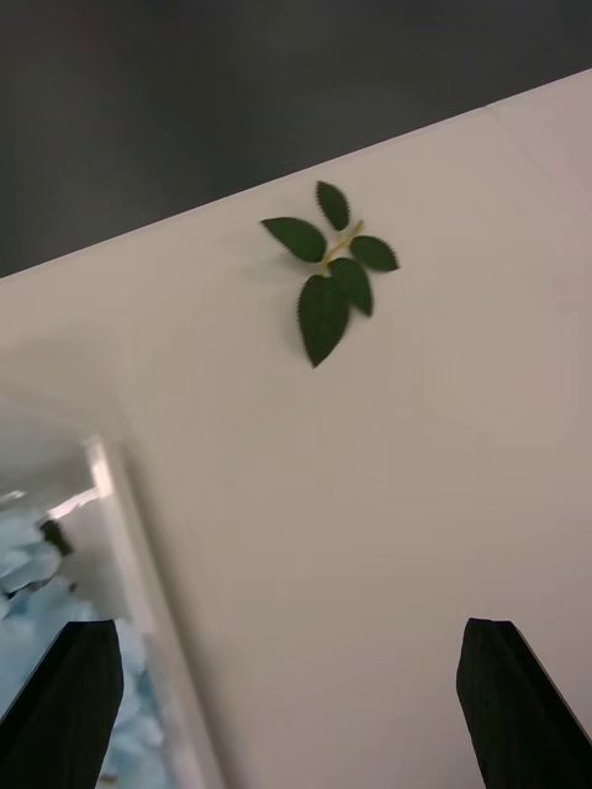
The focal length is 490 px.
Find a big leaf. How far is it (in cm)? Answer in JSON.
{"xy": [350, 277], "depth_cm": 40.2}
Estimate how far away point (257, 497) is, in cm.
34.9
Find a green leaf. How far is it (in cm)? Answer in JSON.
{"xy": [323, 313], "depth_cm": 38.8}
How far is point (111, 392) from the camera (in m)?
0.377
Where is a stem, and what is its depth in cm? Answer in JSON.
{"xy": [358, 228], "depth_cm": 42.5}
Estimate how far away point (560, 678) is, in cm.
30.7
